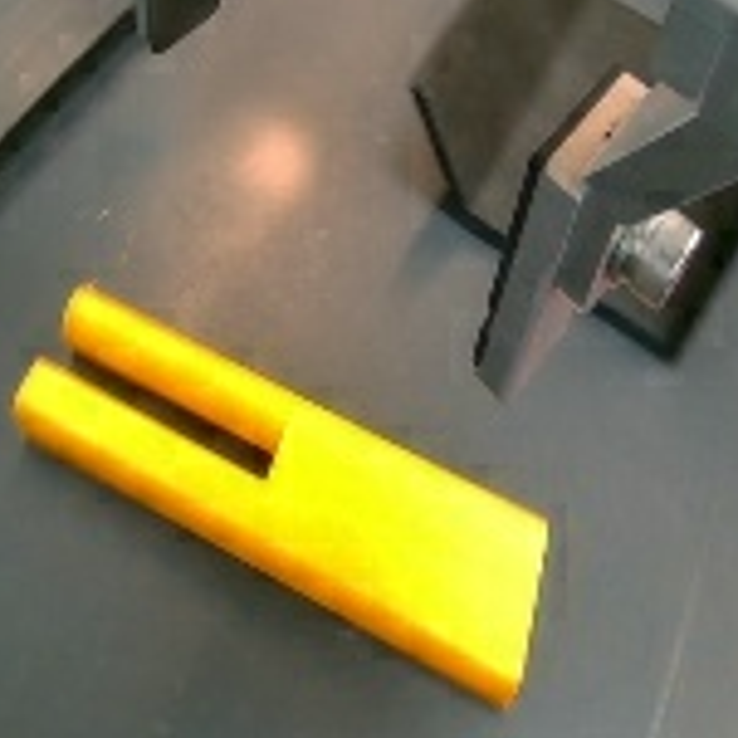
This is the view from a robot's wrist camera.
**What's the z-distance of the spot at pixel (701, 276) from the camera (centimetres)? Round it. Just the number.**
24

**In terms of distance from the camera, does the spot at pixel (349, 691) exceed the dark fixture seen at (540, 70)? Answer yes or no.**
No.

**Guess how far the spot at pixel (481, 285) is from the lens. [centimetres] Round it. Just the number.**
27

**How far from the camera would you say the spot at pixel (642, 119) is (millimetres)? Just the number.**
101

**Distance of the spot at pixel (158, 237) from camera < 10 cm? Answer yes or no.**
No.

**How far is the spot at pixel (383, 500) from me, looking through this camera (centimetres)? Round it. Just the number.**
21

